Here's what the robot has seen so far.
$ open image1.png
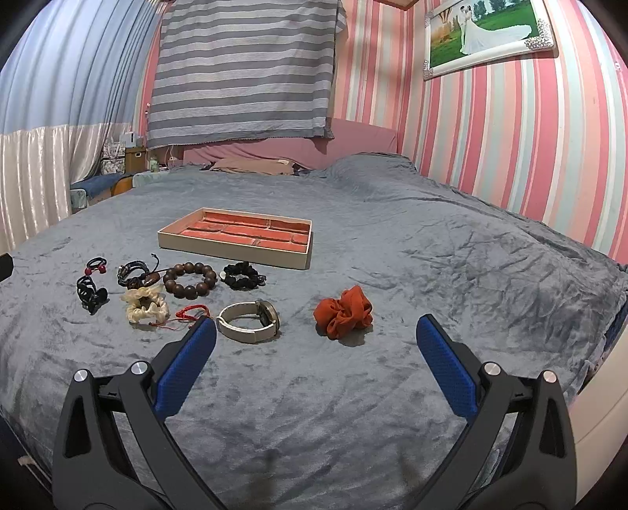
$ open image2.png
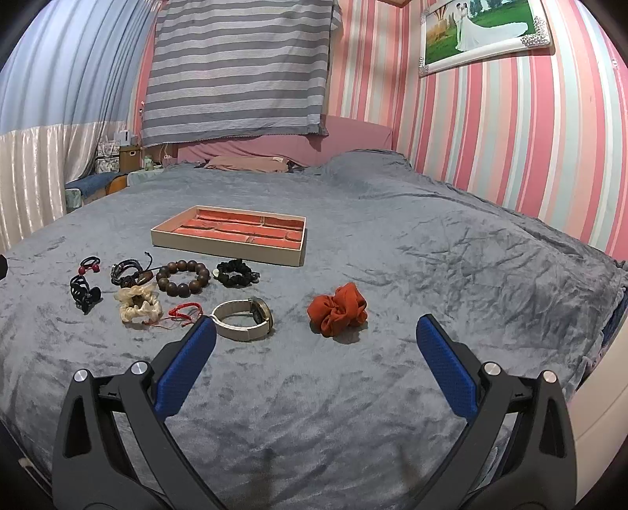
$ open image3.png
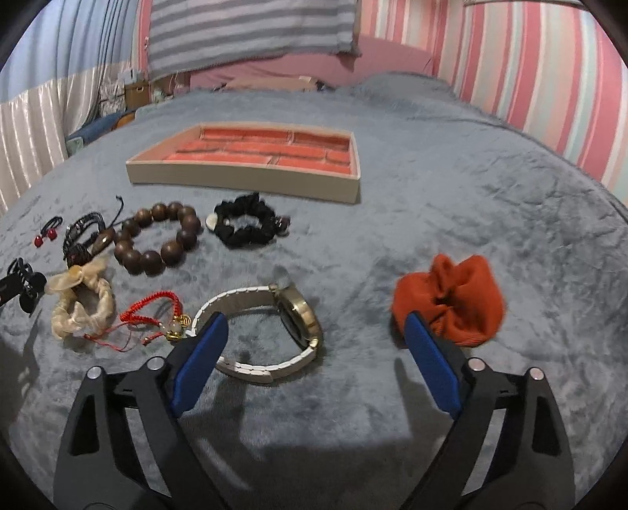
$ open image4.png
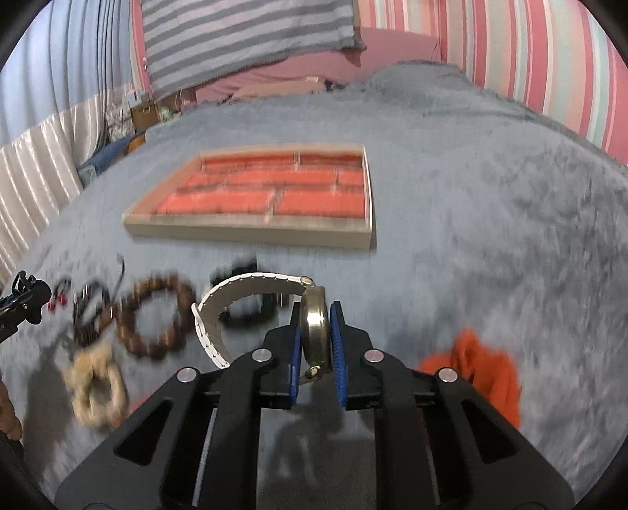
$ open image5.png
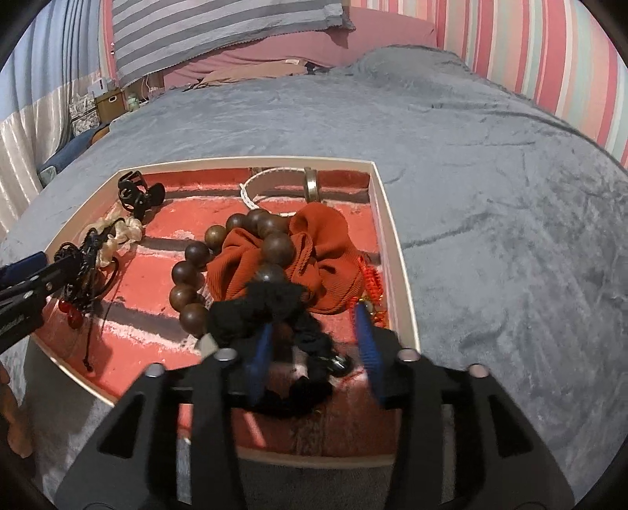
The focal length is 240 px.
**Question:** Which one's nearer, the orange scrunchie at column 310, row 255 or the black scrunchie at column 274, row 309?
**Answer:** the black scrunchie

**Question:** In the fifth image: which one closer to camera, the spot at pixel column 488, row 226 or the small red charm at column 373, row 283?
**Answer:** the small red charm at column 373, row 283

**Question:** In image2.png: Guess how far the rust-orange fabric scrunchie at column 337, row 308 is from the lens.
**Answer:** roughly 29.7 cm

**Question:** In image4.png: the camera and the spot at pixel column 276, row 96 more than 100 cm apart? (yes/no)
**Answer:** yes

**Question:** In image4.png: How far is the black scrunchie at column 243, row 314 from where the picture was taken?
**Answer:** roughly 18.3 cm

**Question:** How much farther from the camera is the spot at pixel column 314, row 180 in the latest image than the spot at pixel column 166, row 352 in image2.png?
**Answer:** 10.7 cm

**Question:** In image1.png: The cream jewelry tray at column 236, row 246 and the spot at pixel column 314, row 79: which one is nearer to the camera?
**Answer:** the cream jewelry tray at column 236, row 246

